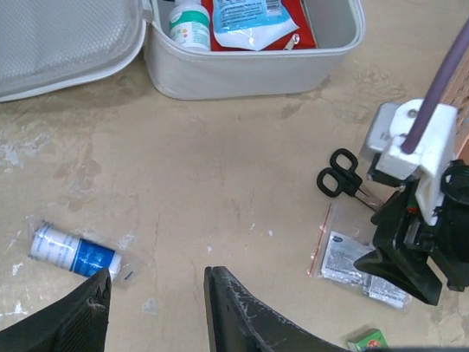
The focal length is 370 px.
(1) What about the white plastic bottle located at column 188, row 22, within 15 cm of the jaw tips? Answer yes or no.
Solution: no
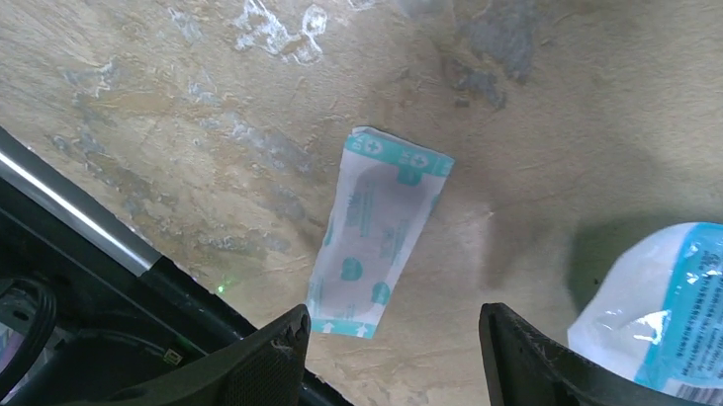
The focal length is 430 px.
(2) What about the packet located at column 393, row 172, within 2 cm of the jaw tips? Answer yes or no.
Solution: no
